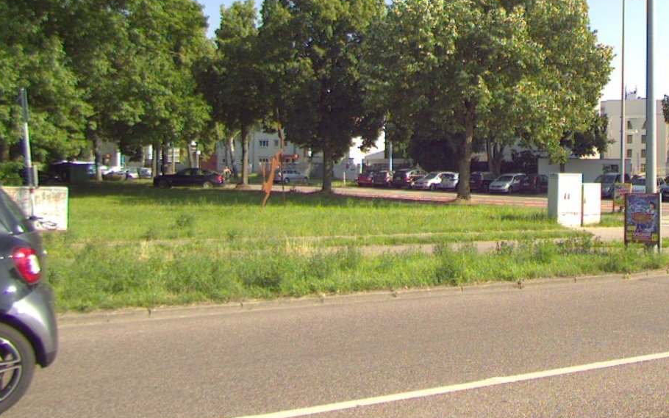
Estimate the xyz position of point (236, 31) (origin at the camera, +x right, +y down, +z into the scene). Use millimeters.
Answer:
(-5353, -9546, 41084)

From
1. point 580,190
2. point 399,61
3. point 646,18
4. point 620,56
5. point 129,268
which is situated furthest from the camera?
point 399,61

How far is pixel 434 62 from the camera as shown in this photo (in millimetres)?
30070

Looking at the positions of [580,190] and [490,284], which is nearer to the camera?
[490,284]

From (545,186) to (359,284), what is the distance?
14.8 m

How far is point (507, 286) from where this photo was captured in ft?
32.2

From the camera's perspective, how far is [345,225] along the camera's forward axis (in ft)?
62.8

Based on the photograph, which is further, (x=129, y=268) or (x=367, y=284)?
(x=367, y=284)

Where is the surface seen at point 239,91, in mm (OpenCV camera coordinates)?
(-5237, -6408, 41824)

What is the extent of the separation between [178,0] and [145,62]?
17.5ft

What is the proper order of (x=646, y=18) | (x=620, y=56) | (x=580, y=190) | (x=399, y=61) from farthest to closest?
(x=399, y=61), (x=620, y=56), (x=580, y=190), (x=646, y=18)

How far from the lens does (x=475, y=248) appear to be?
13399 millimetres

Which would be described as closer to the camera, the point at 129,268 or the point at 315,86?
the point at 129,268

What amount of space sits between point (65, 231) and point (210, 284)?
3.88m

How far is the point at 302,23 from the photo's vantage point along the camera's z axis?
42.6m

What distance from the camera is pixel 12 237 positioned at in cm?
498

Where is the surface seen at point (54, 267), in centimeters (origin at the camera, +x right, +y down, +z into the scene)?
(-177, 35, 497)

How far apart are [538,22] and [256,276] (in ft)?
77.2

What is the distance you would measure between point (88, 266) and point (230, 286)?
3943 millimetres

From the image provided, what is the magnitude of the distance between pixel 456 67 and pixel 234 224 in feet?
42.4

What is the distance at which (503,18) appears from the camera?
2687 cm

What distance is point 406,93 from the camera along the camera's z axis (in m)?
31.4

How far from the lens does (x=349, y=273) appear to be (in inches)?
376
